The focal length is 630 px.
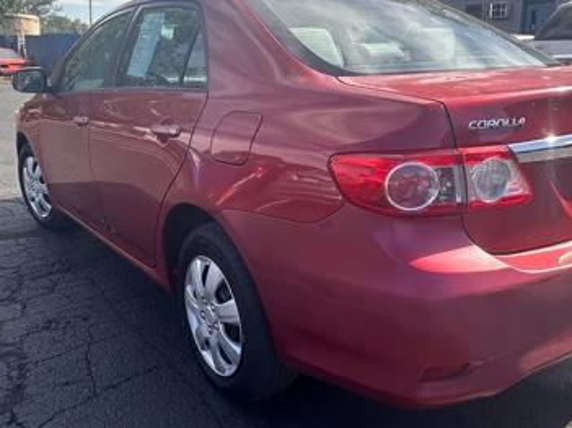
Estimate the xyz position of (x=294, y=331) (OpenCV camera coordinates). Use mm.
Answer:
(30, 386, 2075)

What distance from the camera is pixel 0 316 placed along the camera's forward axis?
3.50m

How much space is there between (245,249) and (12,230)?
3.43m

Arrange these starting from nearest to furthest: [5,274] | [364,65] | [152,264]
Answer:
[364,65]
[152,264]
[5,274]

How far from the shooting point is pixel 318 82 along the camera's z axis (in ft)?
6.88

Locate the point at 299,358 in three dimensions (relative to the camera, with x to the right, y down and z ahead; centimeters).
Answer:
(5, 48, 210)

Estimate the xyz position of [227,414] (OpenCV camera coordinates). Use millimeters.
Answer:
(-227, 791, 2516)

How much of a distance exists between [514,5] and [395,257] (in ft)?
45.8

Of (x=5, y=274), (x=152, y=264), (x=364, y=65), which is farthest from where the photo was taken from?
(x=5, y=274)

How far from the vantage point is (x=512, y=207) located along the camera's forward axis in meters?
1.84

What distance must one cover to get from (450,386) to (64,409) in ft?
5.29

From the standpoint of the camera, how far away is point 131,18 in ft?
11.3

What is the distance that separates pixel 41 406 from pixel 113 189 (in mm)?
1140

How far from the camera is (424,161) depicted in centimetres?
174

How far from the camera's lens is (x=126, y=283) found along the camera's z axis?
385cm

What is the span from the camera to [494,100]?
1819 millimetres

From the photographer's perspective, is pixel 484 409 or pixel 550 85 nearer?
pixel 550 85

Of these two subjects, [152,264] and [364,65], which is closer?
[364,65]

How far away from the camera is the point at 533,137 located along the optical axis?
1.86m

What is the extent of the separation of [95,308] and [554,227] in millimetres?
2528

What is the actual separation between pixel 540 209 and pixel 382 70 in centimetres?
77

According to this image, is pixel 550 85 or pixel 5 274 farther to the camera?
pixel 5 274

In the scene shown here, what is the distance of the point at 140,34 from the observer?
3280 mm
